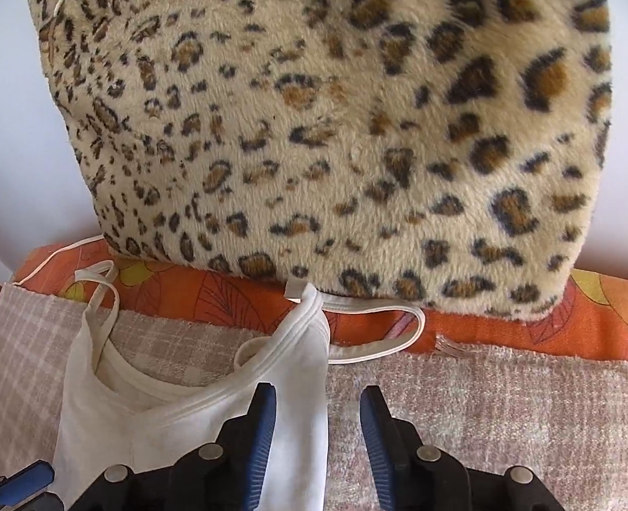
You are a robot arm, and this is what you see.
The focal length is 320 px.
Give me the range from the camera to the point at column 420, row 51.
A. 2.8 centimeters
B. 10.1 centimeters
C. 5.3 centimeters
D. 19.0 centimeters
B. 10.1 centimeters
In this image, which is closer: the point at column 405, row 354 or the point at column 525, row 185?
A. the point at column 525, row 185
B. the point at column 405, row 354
A. the point at column 525, row 185
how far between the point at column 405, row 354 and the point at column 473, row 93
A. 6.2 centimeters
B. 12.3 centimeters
B. 12.3 centimeters
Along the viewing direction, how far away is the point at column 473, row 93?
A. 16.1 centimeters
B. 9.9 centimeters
B. 9.9 centimeters
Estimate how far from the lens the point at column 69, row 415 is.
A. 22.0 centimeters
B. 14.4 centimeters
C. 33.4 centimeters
B. 14.4 centimeters
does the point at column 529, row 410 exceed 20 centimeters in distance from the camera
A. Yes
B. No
B. No
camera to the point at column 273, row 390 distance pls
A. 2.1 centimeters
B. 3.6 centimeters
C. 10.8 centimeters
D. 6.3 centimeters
C. 10.8 centimeters
